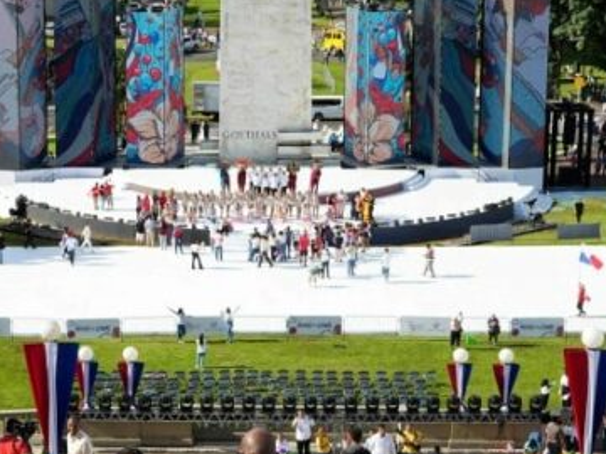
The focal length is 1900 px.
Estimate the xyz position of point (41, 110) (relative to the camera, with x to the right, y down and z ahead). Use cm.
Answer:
(-915, -410, 6610)

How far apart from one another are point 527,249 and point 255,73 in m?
15.7

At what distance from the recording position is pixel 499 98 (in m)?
67.2

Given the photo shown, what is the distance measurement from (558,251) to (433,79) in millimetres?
13327

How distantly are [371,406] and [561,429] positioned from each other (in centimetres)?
518

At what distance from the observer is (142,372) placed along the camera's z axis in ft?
126

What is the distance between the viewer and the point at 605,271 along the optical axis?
173 feet

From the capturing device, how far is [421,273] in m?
53.2

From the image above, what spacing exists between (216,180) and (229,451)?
103 feet

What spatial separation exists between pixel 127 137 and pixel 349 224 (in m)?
14.3

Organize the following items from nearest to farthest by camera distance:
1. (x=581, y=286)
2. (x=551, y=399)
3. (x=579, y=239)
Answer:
(x=551, y=399) → (x=581, y=286) → (x=579, y=239)

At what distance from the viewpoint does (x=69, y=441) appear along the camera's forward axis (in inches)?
814

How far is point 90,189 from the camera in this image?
208 ft

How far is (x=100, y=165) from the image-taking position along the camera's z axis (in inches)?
2665

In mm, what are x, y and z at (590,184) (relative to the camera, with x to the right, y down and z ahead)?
(10245, -1519, 68764)

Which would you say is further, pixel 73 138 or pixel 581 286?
pixel 73 138

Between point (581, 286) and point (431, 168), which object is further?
point (431, 168)

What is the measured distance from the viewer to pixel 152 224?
57036mm

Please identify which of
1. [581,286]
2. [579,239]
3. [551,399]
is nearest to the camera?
[551,399]

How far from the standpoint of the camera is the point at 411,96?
7026 cm

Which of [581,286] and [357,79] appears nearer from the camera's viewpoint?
[581,286]

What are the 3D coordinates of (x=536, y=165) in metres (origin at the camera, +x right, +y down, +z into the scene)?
(8.17, -2.14, 67.47)

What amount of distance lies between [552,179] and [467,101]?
4.25 meters
